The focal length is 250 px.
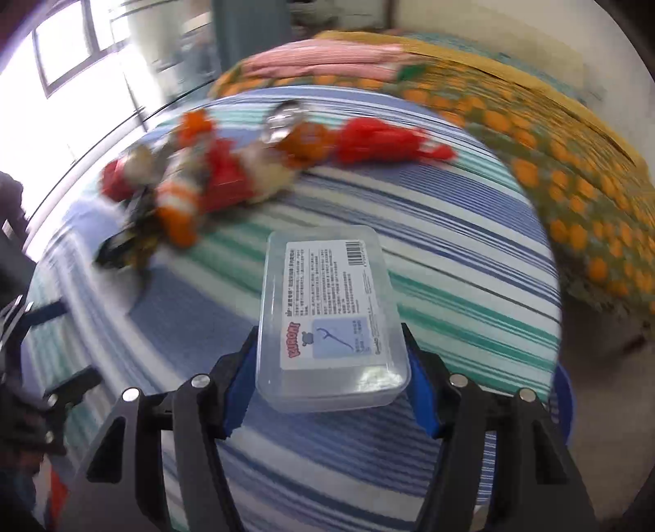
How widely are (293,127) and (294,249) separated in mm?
126

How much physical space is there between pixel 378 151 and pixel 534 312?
0.610 ft

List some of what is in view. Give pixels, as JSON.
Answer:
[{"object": "blue basket", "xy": [567, 405]}, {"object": "clear plastic box", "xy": [332, 319]}]

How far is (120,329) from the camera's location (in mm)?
136

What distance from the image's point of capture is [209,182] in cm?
17.3

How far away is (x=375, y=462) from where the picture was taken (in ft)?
0.310

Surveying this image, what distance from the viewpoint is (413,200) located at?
19.3cm

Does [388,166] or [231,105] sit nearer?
[388,166]

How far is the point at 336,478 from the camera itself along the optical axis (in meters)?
0.091

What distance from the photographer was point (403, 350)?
89mm

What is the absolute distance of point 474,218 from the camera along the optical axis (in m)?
0.181

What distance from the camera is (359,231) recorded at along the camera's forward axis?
0.126m

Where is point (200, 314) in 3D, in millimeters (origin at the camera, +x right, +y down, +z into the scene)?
(-80, 27, 144)

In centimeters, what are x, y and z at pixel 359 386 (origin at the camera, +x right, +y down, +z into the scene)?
(1.1, 4.0, 8.1)

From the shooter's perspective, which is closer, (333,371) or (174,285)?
(333,371)

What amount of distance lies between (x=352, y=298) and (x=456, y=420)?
6.2 cm

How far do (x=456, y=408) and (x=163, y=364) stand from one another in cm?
15.5
